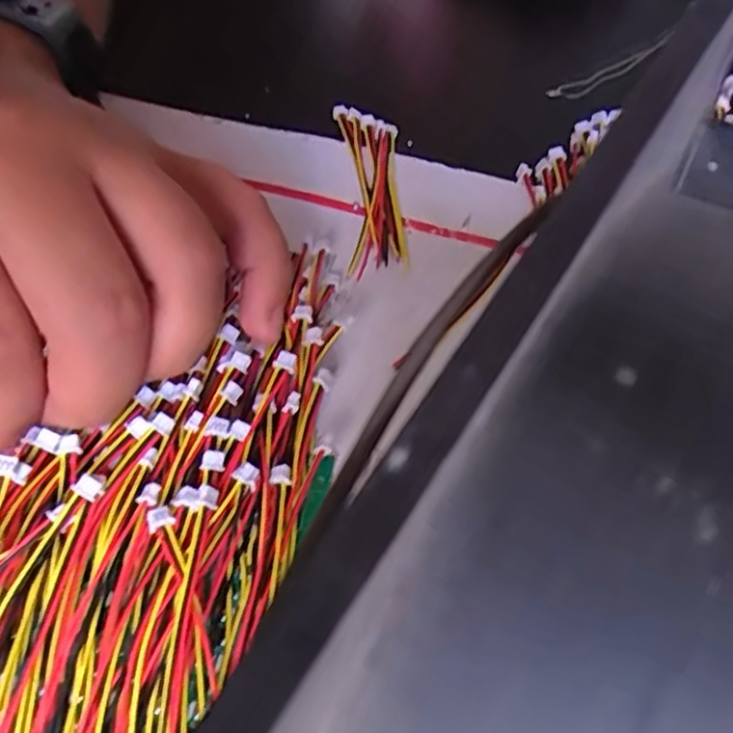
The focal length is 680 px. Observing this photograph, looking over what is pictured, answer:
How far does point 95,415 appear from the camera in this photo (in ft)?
0.528

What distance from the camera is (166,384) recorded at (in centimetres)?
17.6

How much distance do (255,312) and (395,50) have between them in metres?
0.413

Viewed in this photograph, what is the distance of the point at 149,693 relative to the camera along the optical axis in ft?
0.456

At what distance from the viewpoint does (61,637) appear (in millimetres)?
147

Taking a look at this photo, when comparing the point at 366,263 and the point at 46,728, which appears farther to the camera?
the point at 366,263

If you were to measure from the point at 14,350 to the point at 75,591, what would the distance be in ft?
0.181

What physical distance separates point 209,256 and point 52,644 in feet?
0.303

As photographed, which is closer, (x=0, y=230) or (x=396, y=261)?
(x=0, y=230)

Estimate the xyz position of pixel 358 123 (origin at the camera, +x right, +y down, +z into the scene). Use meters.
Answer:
(-0.003, -0.089, 0.247)

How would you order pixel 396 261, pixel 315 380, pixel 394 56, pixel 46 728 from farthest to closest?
pixel 394 56, pixel 396 261, pixel 315 380, pixel 46 728

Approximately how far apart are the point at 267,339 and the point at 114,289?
5.0cm

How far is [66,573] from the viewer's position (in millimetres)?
152

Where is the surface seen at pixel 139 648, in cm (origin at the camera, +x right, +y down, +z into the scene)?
(-4.8, 5.9, 14.2)

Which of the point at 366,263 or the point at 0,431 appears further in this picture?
the point at 366,263

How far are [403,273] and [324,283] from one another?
2.5cm

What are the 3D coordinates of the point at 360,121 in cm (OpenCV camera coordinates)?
(-0.2, -9.0, 24.8)

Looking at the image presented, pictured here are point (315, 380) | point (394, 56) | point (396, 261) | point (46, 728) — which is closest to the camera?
point (46, 728)

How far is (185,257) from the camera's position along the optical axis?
6.15 inches

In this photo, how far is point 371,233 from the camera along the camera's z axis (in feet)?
0.706

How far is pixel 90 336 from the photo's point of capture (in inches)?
5.65

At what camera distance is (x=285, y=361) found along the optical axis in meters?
0.173
